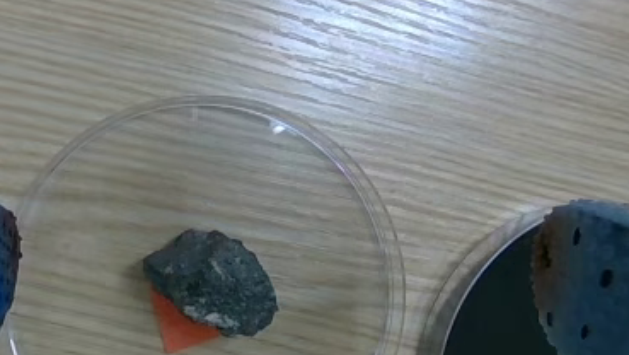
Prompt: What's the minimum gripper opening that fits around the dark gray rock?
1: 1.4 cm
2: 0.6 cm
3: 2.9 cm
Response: 3

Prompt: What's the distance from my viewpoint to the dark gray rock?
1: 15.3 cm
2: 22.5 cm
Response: 1

